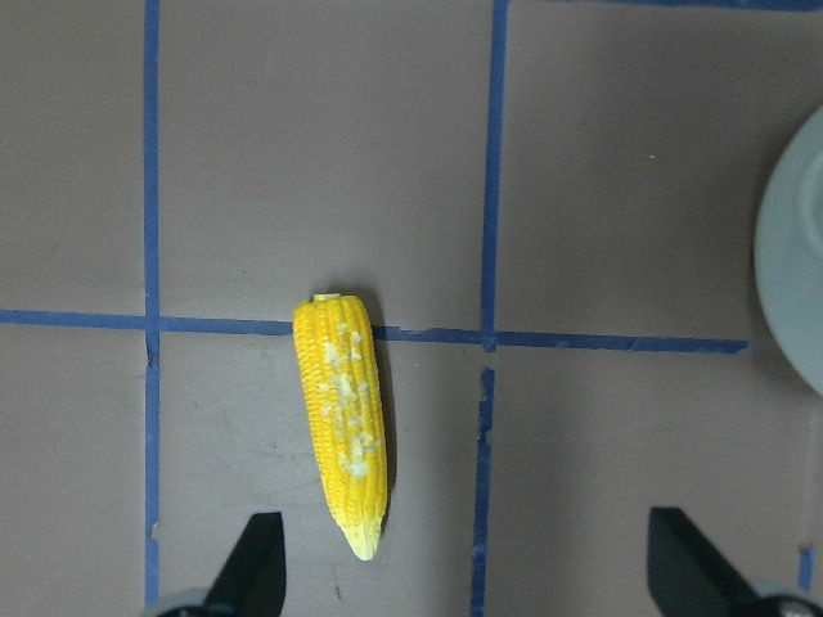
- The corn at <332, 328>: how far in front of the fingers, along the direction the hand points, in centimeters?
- 22.2 centimeters
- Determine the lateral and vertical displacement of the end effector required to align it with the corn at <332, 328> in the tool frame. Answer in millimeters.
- left: 67 millimeters; up: 21 millimeters
